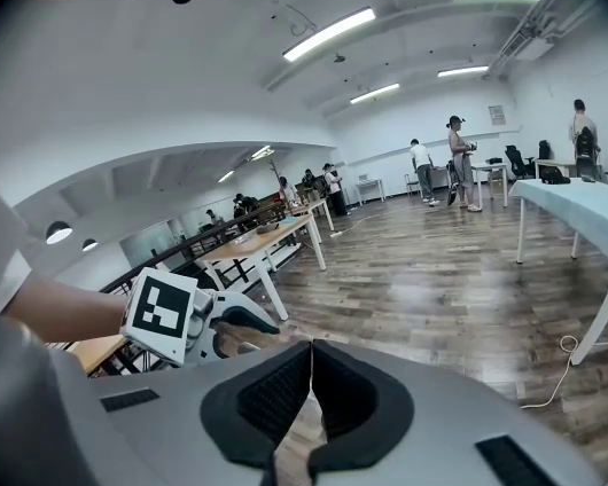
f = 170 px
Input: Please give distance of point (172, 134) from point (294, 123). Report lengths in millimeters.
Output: 2845 mm
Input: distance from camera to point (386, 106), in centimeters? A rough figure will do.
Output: 413 cm
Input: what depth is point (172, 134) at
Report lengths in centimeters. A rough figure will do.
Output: 172 cm
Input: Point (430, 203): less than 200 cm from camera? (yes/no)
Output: No
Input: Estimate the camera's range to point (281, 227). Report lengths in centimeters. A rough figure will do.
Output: 181 cm
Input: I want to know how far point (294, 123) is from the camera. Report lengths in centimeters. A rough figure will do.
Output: 371 cm
